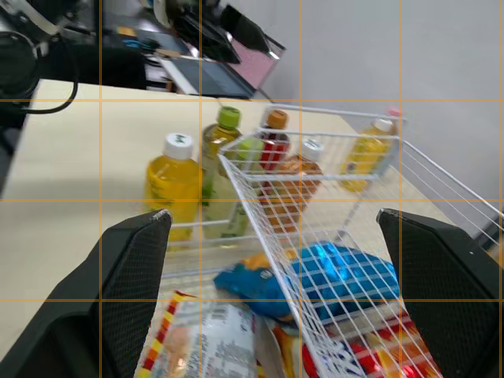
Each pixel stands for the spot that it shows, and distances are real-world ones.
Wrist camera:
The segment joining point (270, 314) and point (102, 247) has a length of 25.0 cm.
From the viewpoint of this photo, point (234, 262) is 40.6 cm away.
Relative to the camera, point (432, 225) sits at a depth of 7.8 cm.
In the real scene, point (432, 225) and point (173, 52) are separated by 141.9 cm, point to point.
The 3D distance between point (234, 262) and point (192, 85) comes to 86.0 cm.
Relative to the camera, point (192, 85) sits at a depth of 109.9 cm.
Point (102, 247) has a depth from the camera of 6.9 cm.
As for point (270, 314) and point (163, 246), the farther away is point (270, 314).
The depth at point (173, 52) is 130.5 cm.
